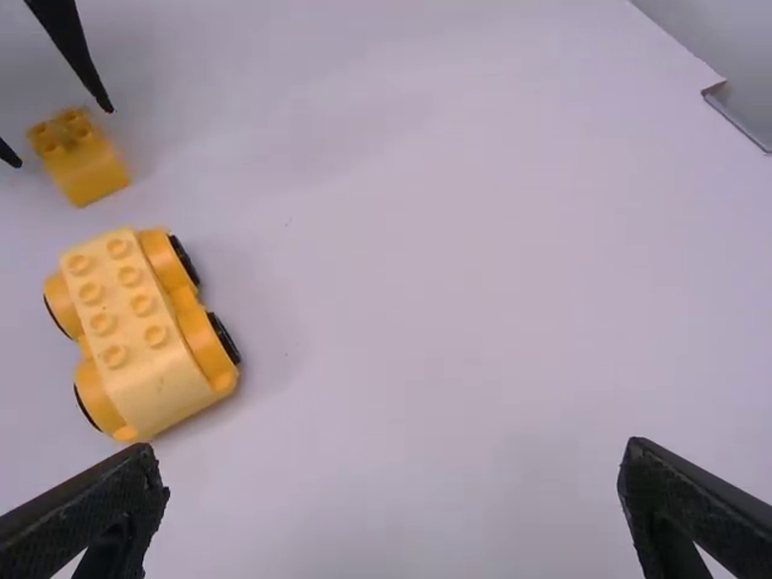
* **side shift to align with the rounded yellow plastic studded block at pixel <162, 358>:** Left: 8.7 centimetres.
* **remaining end effector advance to the rounded yellow plastic studded block at pixel <162, 358>:** 8.0 centimetres.
